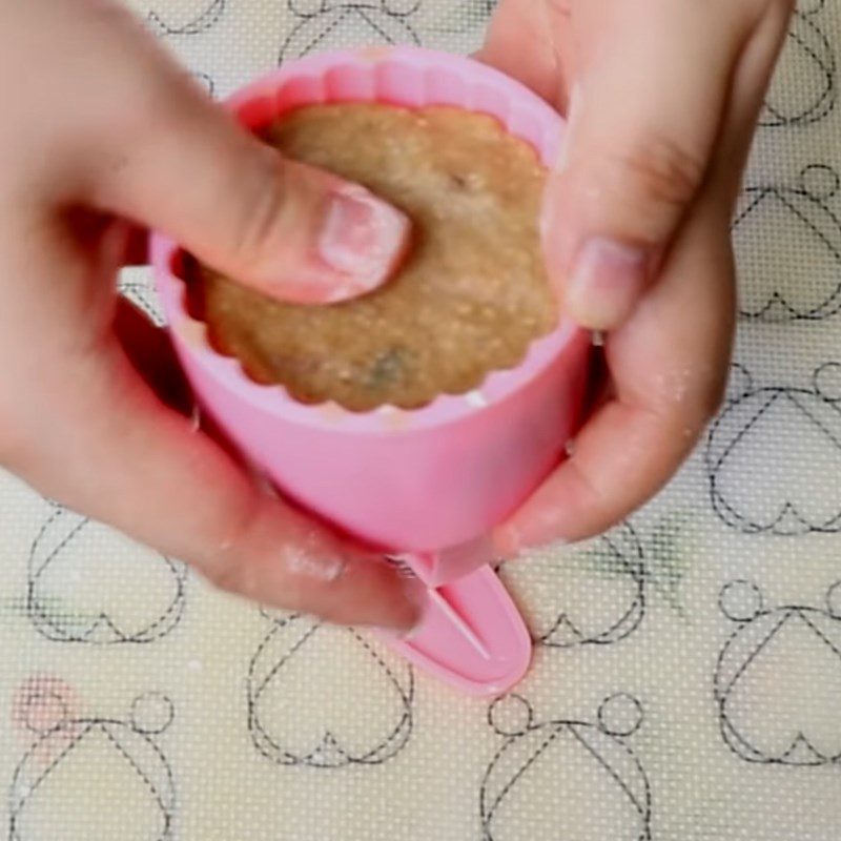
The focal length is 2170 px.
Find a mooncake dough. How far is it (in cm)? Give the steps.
Pixel: (438, 278)
Opposite edges: (290, 391), (517, 142)
Size in the image = √((517 - 290)² + (391 - 142)²) = 337 px
True size ≈ 5.8 cm
Distance = focal length × true size / size in the image = 2170 × 5.8 / 337 = 37.3 cm
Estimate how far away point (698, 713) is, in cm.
46.5
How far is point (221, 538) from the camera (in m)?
0.392
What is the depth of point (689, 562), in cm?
47.9
